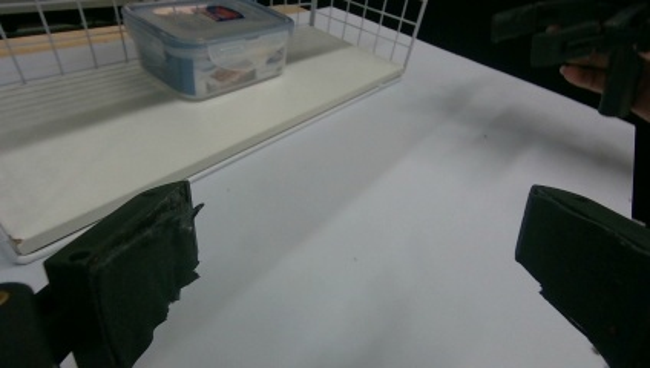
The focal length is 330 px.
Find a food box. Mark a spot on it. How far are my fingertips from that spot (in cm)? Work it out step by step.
Where the fingertips would meet: at (353, 206), depth ≈ 11.4 cm
Food box: at (207, 46), depth ≈ 24.3 cm
Ahead = object depth − fingertip depth = 24.3 − 11.4 = 12.9 cm
Right of the fingertips ≈ -9.6 cm
Down from the fingertips ≈ -10.9 cm
Straight-line distance = √(ahead² + right² + down²) = √(12.9² + (-9.6)² + (-10.9)²) = 19.4 cm
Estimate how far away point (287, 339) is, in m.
0.156
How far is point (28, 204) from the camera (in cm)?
17.2
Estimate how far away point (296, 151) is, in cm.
26.8
